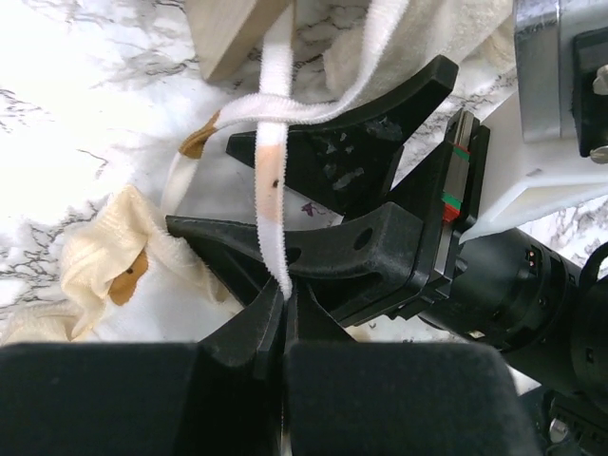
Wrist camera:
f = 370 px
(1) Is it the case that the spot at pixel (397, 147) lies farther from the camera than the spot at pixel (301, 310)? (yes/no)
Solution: Yes
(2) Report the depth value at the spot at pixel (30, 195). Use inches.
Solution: 7 inches
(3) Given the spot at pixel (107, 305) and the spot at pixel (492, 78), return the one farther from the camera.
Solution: The spot at pixel (492, 78)
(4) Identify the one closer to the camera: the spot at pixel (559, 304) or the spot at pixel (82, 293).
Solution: The spot at pixel (559, 304)
